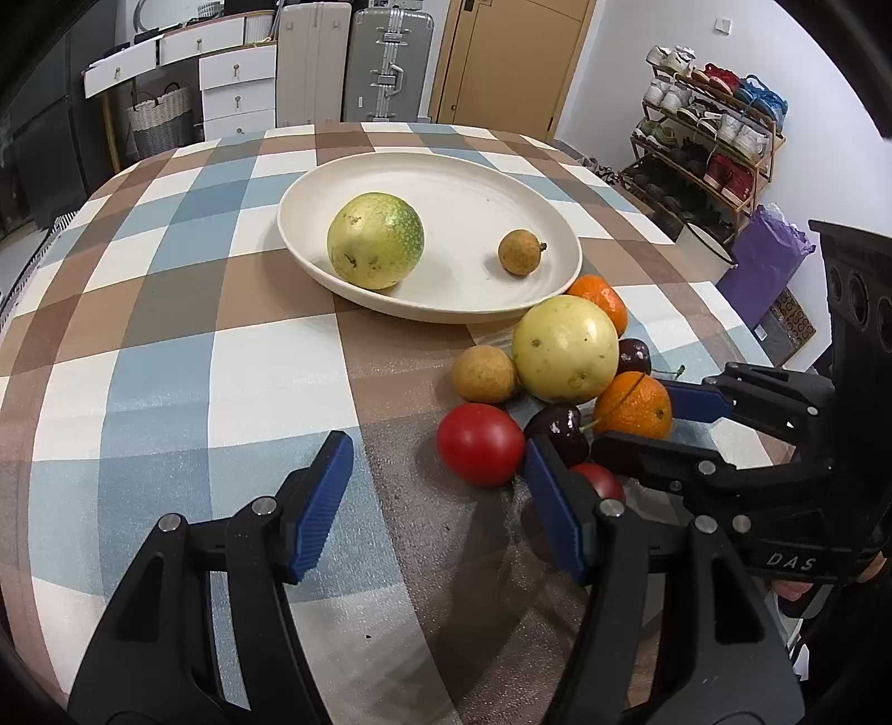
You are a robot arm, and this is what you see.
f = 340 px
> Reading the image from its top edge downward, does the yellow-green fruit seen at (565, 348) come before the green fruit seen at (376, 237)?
no
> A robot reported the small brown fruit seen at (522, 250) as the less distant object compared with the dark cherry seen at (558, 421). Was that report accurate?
no
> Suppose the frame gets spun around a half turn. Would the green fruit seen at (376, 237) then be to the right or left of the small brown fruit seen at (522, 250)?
right
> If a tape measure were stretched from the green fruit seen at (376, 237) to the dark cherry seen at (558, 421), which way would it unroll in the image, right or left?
right
